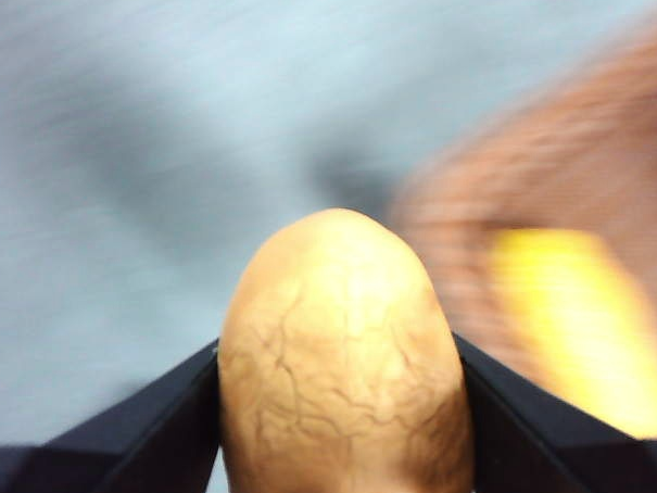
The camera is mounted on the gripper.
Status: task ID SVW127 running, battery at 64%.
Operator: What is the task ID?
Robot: SVW127
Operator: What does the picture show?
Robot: A dark gripper with a tan, cracked, rounded object in front of it, above a blurry grey surface with a brown container holding something yellow.
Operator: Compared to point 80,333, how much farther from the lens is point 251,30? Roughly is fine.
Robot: By about 6 centimeters.
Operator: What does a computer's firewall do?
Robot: It filters network traffic to block unwanted connections.
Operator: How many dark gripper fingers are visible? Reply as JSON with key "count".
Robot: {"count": 2}
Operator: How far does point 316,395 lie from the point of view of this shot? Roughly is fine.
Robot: Close to 11 centimeters.
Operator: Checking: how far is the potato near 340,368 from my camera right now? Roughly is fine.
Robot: 11 centimeters, roughly.
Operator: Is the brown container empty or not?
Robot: Not empty
